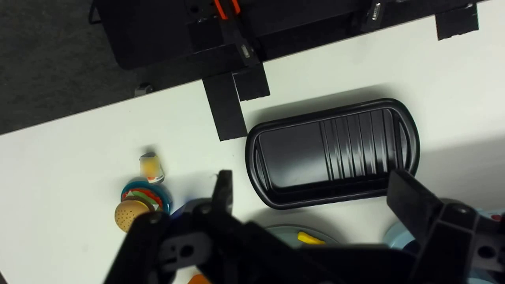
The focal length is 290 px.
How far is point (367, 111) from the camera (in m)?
0.421
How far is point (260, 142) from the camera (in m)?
0.485
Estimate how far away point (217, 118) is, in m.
0.487
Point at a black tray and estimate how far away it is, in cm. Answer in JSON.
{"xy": [323, 155], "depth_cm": 47.6}
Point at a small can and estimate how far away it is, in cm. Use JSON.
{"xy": [151, 169], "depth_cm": 51.2}
